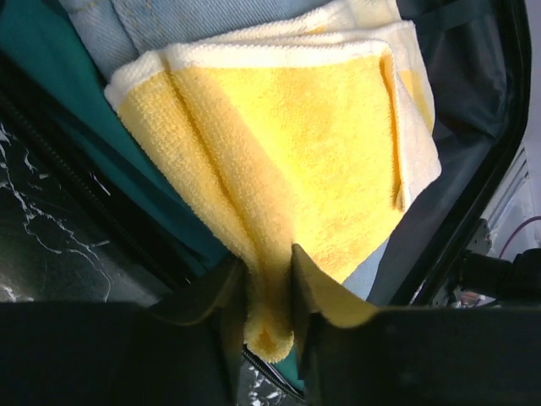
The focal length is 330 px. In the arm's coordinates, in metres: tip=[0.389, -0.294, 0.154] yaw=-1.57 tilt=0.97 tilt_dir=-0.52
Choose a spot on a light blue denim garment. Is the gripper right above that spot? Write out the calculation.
Light blue denim garment: pixel (117, 30)
Where the gripper would land: (267, 248)
Gap right in the image ≈ -0.062 m
Gap up in the image ≈ 0.079 m
Image right, in the arm's axes = (cos(yaw), sin(yaw)) = (cos(-1.57), sin(-1.57)) = (0.001, -1.000)
Image up, in the arm's axes = (-sin(yaw), cos(yaw)) = (1.000, 0.001)
Move = gap right × image right + gap up × image up = -0.062 × (0.001, -1.000) + 0.079 × (1.000, 0.001) = (0.079, 0.062) m
New position = tip + move = (0.389, -0.294) + (0.079, 0.062) = (0.468, -0.232) m
Distance to move = √(0.079² + 0.062²) = 0.100 m
Lined up (within 0.02 m)? 0.100 ≥ 0.02, so no
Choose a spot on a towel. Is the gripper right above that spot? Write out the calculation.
Towel: pixel (288, 128)
Where the gripper would land: (267, 248)
Gap right in the image ≈ 0.003 m
Gap up in the image ≈ 0.053 m
Image right, in the arm's axes = (cos(yaw), sin(yaw)) = (cos(-1.57), sin(-1.57)) = (0.001, -1.000)
Image up, in the arm's axes = (-sin(yaw), cos(yaw)) = (1.000, 0.001)
Move = gap right × image right + gap up × image up = 0.003 × (0.001, -1.000) + 0.053 × (1.000, 0.001) = (0.053, -0.003) m
New position = tip + move = (0.389, -0.294) + (0.053, -0.003) = (0.442, -0.297) m
Distance to move = √(0.053² + (-0.003)²) = 0.053 m
Lined up (within 0.02 m)? 0.053 ≥ 0.02, so no
